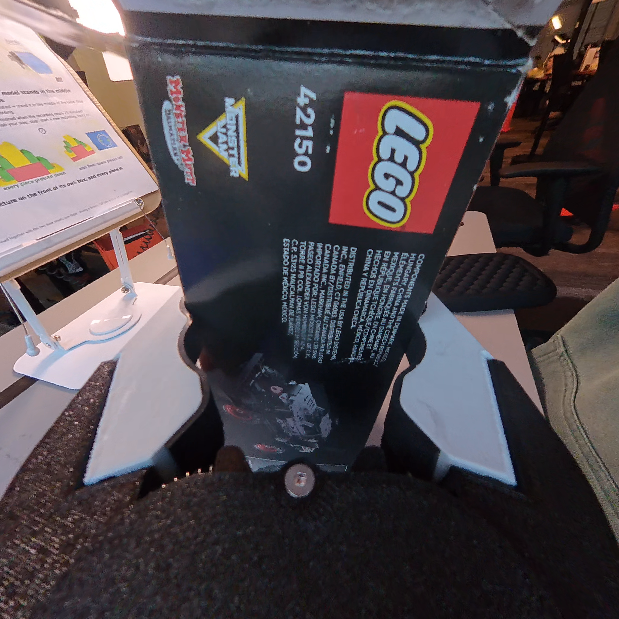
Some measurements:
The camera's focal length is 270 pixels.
> Estimate how far from the lens the pale table seen at (5, 437) is.
A) 0.295 meters
B) 0.188 meters
C) 0.119 meters
A
> Tell me how far into the scene the grey-green sleeve seen at (591, 423) sits, measured from the camera.
A) 0.219 meters
B) 0.117 meters
A
> How far does the camera sit from the white stand seen at (76, 322)?
A) 1.852 meters
B) 0.907 meters
C) 0.444 meters
C
> Could you check which is nearer to the camera, the spot at (603, 268) or the spot at (386, 304)?
A) the spot at (386, 304)
B) the spot at (603, 268)
A
